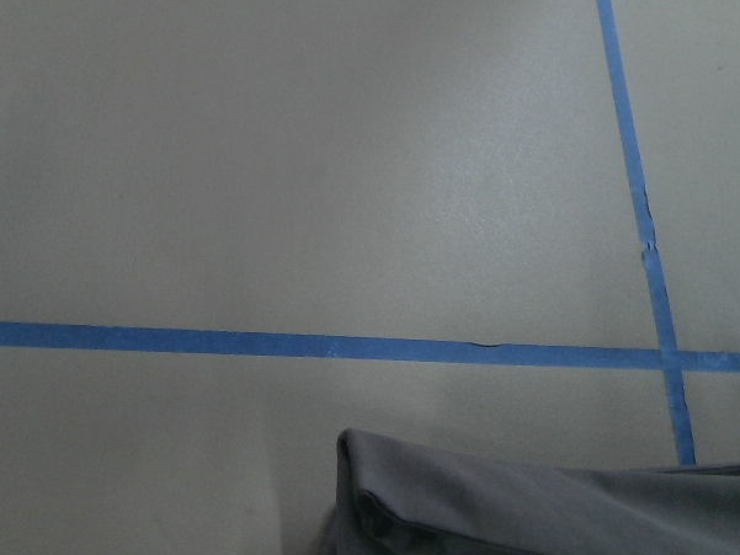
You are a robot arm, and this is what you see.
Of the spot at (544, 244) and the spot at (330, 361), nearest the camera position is the spot at (330, 361).
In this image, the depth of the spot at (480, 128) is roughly 310mm.
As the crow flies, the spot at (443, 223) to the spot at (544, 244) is 54mm.
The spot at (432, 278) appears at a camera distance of 274mm.
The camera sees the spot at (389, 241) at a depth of 277mm.
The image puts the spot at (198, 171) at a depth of 274mm.
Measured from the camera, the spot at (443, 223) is 285mm away.
